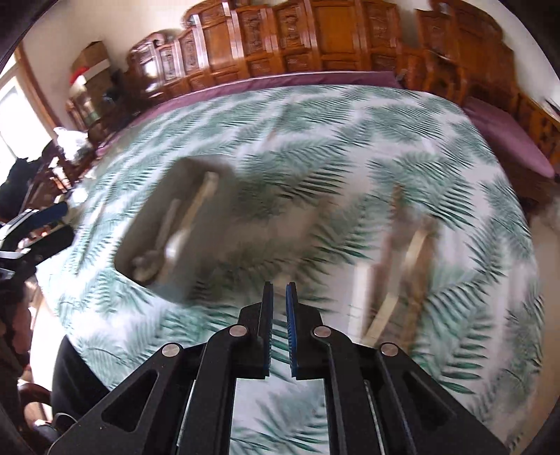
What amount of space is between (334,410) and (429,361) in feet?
0.59

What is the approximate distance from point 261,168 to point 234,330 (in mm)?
293

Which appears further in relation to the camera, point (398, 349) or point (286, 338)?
point (286, 338)

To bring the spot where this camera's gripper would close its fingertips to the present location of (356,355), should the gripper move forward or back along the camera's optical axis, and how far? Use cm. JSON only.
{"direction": "back", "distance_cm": 6.4}

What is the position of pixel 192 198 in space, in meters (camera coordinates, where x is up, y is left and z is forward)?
(0.060, 0.138, 0.323)

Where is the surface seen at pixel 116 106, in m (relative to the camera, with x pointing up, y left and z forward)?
(1.049, 1.313, 1.119)

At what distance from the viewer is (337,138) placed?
340 mm

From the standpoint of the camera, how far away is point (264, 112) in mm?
455

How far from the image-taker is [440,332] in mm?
156

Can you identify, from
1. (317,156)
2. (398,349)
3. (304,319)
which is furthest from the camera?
(317,156)

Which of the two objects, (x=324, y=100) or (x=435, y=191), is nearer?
(x=435, y=191)

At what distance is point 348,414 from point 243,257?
220 mm

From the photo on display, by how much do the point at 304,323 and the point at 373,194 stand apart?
0.23m

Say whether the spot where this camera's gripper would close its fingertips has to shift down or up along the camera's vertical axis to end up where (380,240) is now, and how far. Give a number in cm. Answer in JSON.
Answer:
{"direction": "up", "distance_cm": 3.2}

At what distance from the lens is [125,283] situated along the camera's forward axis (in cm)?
26.8

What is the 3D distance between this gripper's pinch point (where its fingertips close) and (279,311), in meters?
0.09

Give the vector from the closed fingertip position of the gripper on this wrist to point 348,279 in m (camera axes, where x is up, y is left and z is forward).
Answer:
(-0.008, -0.071, 0.082)

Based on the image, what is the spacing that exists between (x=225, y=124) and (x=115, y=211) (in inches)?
12.95

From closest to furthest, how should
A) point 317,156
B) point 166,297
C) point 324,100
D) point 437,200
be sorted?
point 166,297, point 437,200, point 317,156, point 324,100

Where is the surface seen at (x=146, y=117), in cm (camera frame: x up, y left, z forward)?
(86.5, 95.9, 116.9)

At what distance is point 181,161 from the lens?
0.31 m

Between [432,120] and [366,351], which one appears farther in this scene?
[432,120]

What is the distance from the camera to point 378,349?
6.7 cm

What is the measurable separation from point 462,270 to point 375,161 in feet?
0.67

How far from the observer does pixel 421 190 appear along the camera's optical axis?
0.25m

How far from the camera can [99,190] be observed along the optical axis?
474 millimetres

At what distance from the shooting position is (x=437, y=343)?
150 mm
